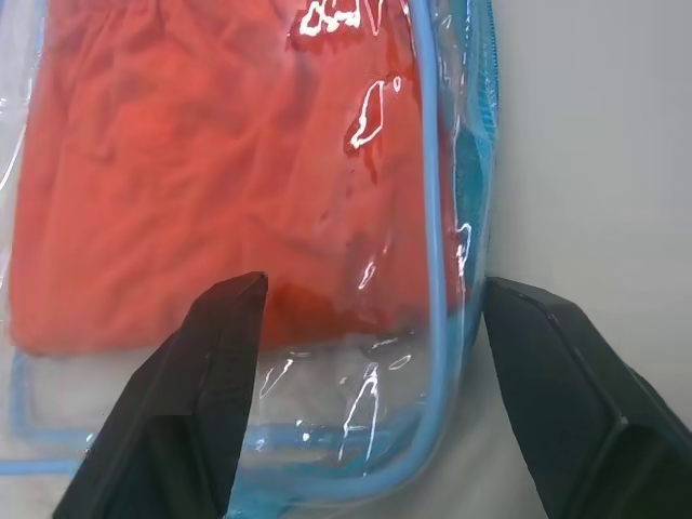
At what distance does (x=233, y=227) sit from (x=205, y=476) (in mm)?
63

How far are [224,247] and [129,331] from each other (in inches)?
1.57

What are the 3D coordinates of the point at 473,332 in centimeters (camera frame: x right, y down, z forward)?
(2.6, 1.5, 8.7)

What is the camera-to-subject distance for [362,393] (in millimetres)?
112

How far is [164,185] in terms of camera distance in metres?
0.12

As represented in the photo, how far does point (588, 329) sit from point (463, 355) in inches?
0.97

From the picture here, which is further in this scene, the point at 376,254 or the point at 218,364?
the point at 376,254

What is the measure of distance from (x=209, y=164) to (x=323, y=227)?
40 millimetres

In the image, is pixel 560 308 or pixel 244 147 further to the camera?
pixel 244 147

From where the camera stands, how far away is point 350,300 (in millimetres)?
103

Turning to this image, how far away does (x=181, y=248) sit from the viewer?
118mm

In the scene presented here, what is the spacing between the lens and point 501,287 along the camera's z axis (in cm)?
8.5

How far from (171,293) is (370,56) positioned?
0.268 ft

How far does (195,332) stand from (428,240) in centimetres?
4.9

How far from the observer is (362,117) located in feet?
0.33

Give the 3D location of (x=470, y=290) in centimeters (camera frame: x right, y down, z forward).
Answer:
(2.5, 0.6, 8.6)

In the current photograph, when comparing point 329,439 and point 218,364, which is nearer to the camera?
point 218,364

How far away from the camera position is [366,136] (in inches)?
3.91

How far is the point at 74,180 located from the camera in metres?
0.13

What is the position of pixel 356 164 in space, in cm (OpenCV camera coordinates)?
(0.2, -2.2, 10.0)

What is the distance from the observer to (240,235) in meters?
0.11
